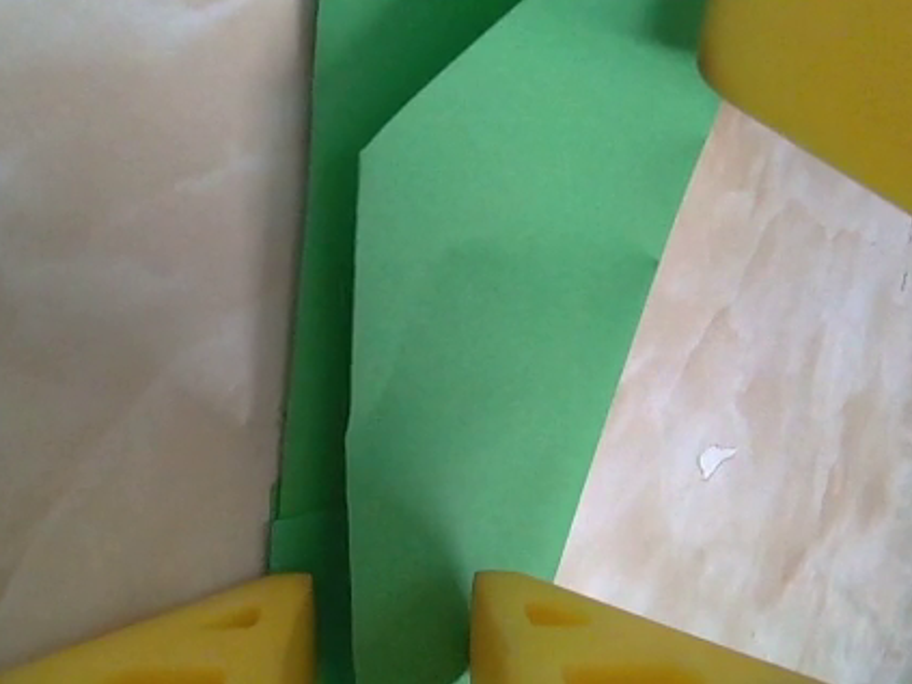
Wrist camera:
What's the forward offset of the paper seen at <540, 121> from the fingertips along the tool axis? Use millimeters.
approximately 23 mm

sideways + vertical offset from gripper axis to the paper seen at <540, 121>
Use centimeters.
1.6 cm right, 4.9 cm up

